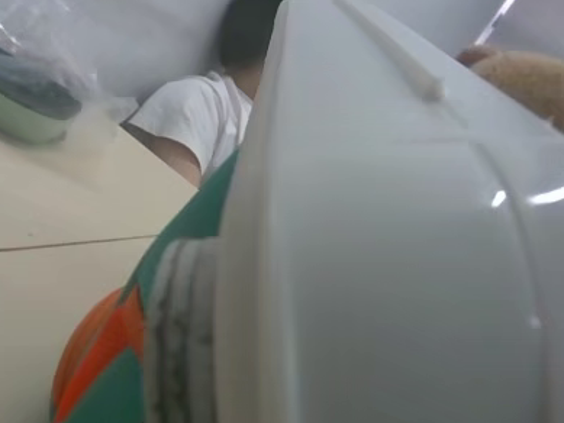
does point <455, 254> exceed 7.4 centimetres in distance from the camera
No.

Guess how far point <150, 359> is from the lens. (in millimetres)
Somewhere near 54 millimetres.

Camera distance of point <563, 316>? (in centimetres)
5 centimetres.

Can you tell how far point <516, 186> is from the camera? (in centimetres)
It's 6 centimetres away.

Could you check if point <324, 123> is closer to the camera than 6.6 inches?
Yes.

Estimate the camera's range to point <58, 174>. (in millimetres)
579 millimetres, roughly.

